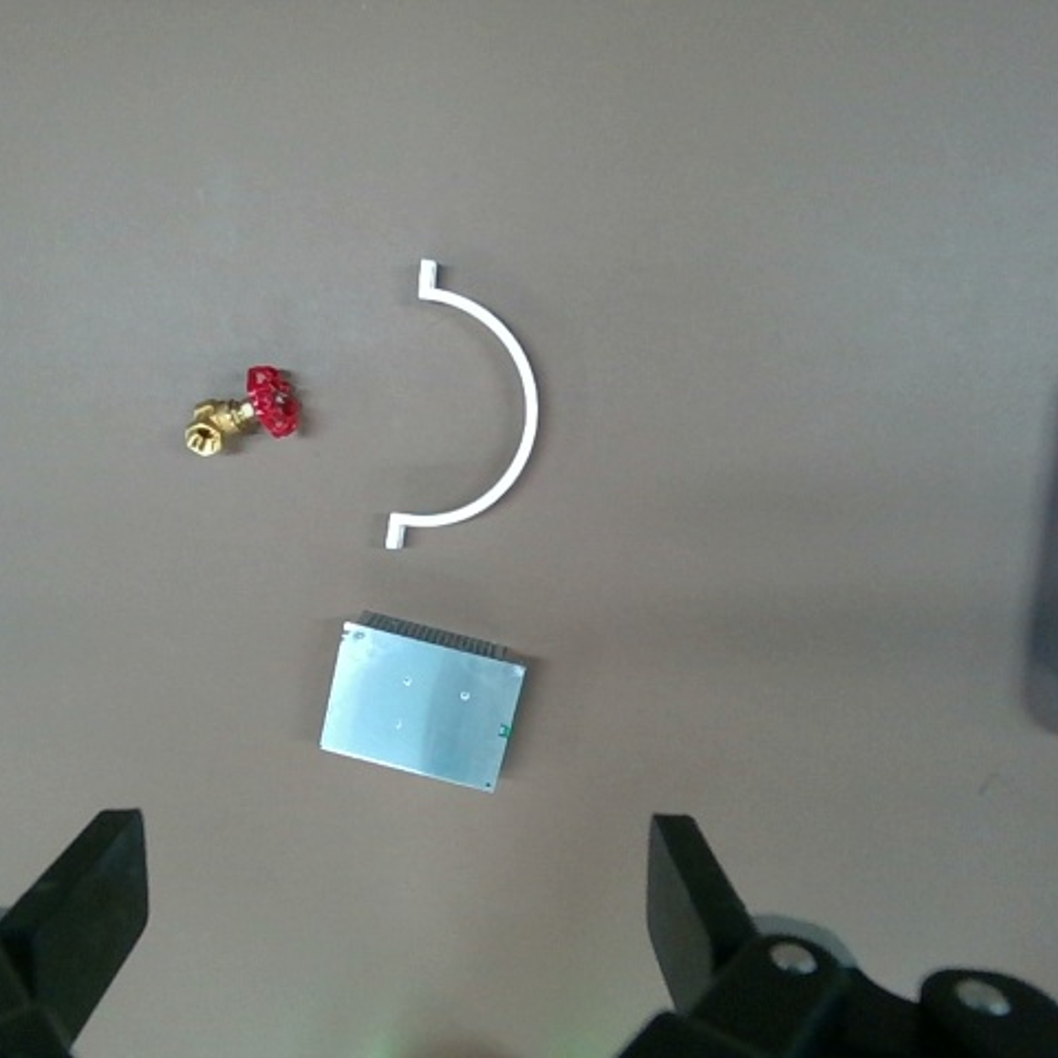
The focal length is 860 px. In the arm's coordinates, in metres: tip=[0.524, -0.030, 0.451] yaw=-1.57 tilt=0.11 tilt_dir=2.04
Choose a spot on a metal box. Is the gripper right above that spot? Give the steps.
Metal box: at (426, 695)
Going straight down, the gripper lands at: (497, 537)
Gap right in the image ≈ -0.050 m
Gap up in the image ≈ -0.108 m
Image right, in the arm's axes = (cos(yaw), sin(yaw)) = (cos(-1.57), sin(-1.57)) = (0.001, -1.000)
Image up, in the arm's axes = (-sin(yaw), cos(yaw)) = (1.000, 0.001)
Move = gap right × image right + gap up × image up = -0.050 × (0.001, -1.000) + (-0.108) × (1.000, 0.001) = (-0.108, 0.050) m
Target = tip + move = (0.524, -0.030) + (-0.108, 0.050) = (0.416, 0.020) m
Length of the move = √((-0.108)² + 0.050²) = 0.119 m
Lined up (within 0.02 m)? 0.119 ≥ 0.02, so no
